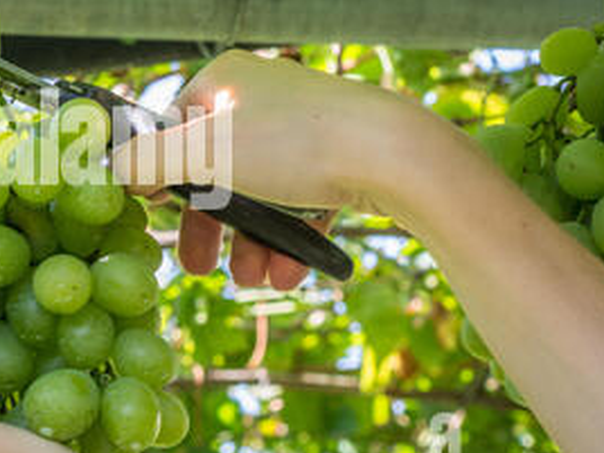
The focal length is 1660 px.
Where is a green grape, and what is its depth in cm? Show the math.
Location: (61, 404)
Edges: (25, 418), (98, 391)
Apparent size = √((98 - 25)² + (418 - 391)²) = 78 px
Actual size ≈ 2.7 cm
Distance from the camera = focal length · actual size / apparent size = 1660 · 2.7 / 78 = 57.5 cm
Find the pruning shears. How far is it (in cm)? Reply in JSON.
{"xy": [147, 120], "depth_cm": 64.6}
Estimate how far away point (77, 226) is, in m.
0.630
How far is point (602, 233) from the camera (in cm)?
66.1
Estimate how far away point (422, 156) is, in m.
0.617
